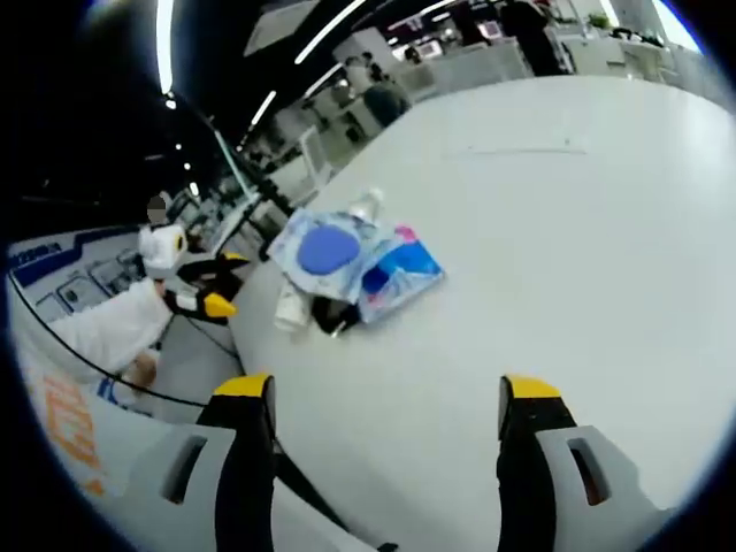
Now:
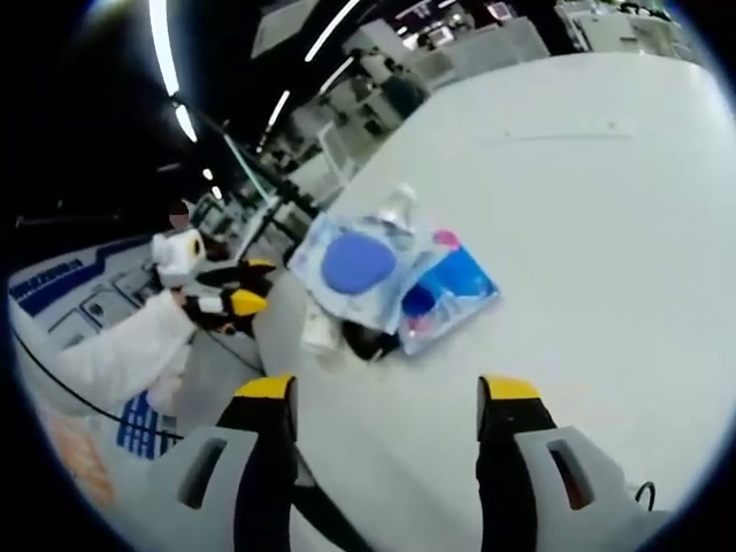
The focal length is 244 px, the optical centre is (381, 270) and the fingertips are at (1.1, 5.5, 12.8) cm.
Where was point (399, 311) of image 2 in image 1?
[359, 285]
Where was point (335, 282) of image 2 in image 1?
[308, 265]
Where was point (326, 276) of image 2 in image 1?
[300, 260]
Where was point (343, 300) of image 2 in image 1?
[314, 279]
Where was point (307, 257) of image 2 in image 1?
[285, 244]
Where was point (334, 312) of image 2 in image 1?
[305, 289]
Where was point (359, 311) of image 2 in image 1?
[327, 286]
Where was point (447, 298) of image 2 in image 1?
[399, 274]
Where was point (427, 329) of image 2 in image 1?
[382, 301]
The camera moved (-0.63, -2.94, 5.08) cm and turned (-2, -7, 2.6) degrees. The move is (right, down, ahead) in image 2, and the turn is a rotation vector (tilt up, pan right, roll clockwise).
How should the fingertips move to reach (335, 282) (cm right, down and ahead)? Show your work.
In image 1: (308, 265)
Lens distortion: small
Without the rotation = (308, 265) rotated by (2, 7, -2.6) degrees = (339, 259)
Shift in y = 259 - 282 = -23 px
Pixels from centre = 259 - 270 = -11 px
Depth = (focal length × move down - pixels from centre × move ahead) / shift = (244 × (-2.94) - (-11) × 5.08) / (-23) = (-717.36 - (-55.88)) / (-23) = -661.48 / (-23) = 28.8 cm
Right of the camera = (x - centre x) × depth / focal length = (335 - 381) × 28.8 / 244 = -5.4 cm
Down from the camera = (y - centre y) × depth / focal length = (282 - 270) × 28.8 / 244 = 1.4 cm
From the fingertips = (right, down, depth) - fingertips = (-5.4, 1.4, 28.8) - (1.1, 5.5, 12.8) = (-6.5, -4.1, 16.0) cm
Would closing now pinch that exact spot? no
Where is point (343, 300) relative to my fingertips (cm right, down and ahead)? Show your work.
In image 1: (314, 279)
Lens distortion: small
Without the rotation = (314, 279) rotated by (2, 7, -2.6) degrees = (345, 273)
Shift in y = 273 - 300 = -27 px
Pixels from centre = 273 - 270 = 3 px
Depth = (focal length × move down - pixels from centre × move ahead) / shift = (244 × (-2.94) - 3 × 5.08) / (-27) = (-717.36 - 15.24) / (-27) = -732.6 / (-27) = 27.1 cm
Right of the camera ≈ -4.3 cm
Down from the camera ≈ 3.5 cm
From the fingertips = (right, down, depth) - fingertips = (-4.3, 3.5, 27.1) - (1.1, 5.5, 12.8) = (-5.4, -2.0, 14.3) cm
Would closing now pinch that exact spot? no
